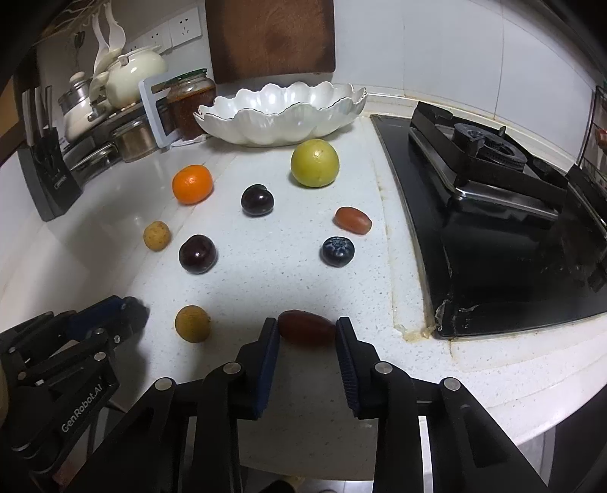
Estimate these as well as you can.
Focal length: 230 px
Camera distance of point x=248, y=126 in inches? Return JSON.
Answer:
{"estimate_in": 9.6}
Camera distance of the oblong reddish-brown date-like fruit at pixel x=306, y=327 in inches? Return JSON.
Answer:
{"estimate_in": 4.6}
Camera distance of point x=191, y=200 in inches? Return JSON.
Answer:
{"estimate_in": 8.4}
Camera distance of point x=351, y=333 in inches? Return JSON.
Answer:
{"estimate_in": 4.0}
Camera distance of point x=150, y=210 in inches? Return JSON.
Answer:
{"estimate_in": 9.1}
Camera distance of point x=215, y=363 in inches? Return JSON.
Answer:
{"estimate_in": 4.7}
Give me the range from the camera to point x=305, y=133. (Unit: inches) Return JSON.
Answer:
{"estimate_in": 10.6}
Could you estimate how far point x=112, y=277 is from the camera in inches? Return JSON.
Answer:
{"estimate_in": 6.6}
